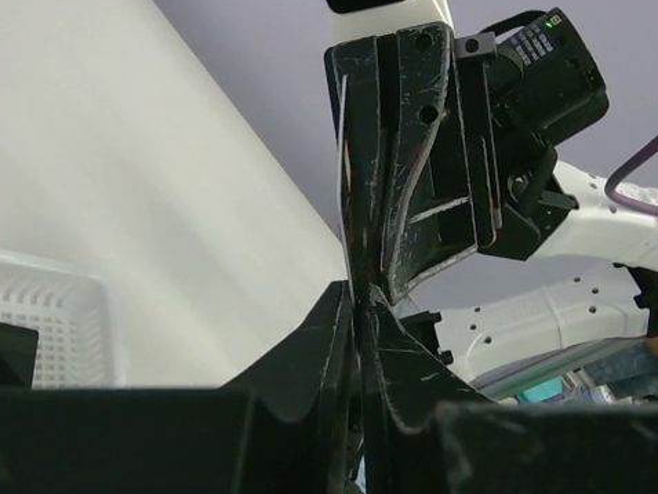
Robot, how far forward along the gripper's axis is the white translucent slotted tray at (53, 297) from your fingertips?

Roughly 13.8 cm.

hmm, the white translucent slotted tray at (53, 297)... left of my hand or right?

Left.

